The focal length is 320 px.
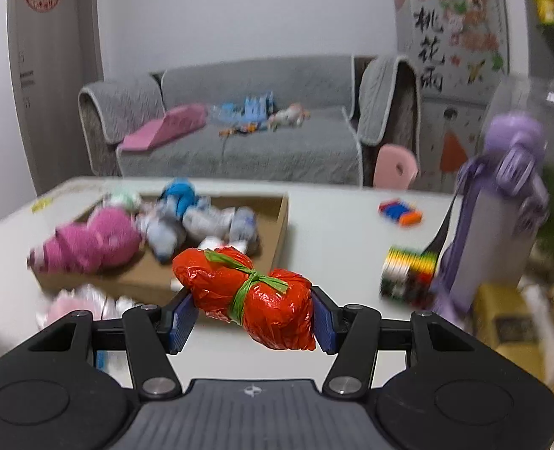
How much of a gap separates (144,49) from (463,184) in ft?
7.182

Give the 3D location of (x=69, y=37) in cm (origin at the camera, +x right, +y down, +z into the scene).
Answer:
(-140.4, -130.6, 153.6)

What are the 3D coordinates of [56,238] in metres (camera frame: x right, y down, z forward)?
(-0.268, 0.017, 0.317)

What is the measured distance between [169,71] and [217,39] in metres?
0.367

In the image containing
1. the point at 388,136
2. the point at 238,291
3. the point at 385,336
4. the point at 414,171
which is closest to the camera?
the point at 385,336

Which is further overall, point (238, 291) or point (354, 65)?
point (354, 65)

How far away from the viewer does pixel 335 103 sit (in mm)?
1589

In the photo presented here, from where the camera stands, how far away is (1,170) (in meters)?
1.185

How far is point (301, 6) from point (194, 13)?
67.8 cm

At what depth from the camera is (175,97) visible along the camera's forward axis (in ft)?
5.796

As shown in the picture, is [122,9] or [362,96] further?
[122,9]

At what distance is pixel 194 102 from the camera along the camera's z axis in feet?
5.748

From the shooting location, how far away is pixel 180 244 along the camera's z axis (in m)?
0.411

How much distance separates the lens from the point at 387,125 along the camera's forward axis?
43.22 inches

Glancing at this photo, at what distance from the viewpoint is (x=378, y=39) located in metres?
1.519

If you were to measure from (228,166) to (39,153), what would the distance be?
126.6 centimetres

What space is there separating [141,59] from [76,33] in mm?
571

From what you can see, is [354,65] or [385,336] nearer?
[385,336]

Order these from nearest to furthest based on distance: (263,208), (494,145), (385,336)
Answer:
(385,336) < (494,145) < (263,208)

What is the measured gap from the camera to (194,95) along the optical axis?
174.3 centimetres

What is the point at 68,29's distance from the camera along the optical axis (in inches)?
59.31

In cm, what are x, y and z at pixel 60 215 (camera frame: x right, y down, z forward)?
(-45.9, -1.9, 56.0)

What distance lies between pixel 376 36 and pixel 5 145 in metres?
2.164
